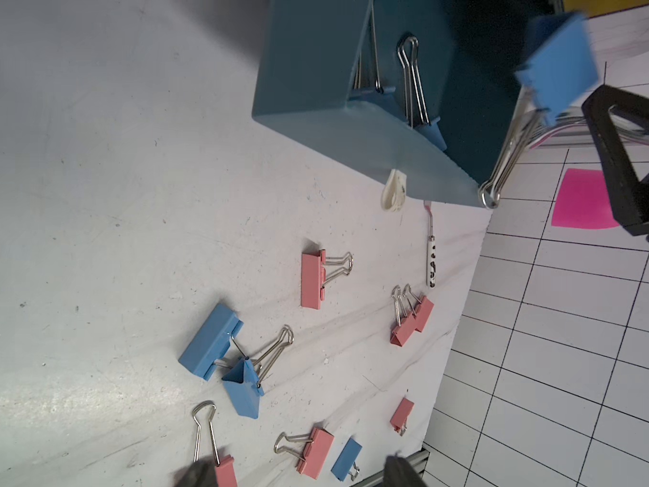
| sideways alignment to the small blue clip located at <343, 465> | 74 millimetres to the right |
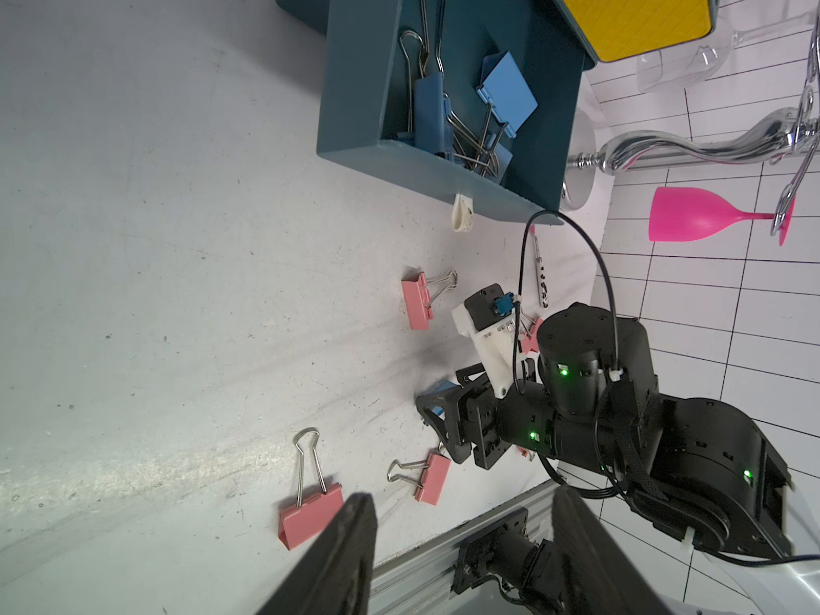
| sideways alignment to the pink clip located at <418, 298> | 34 millimetres to the left |
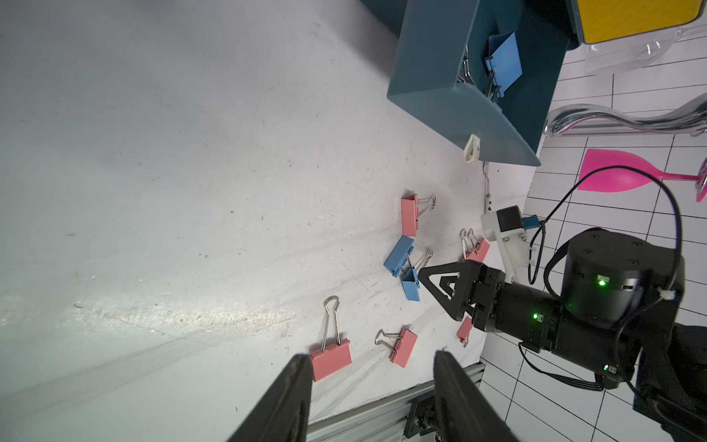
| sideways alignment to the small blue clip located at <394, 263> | 39 millimetres to the right |
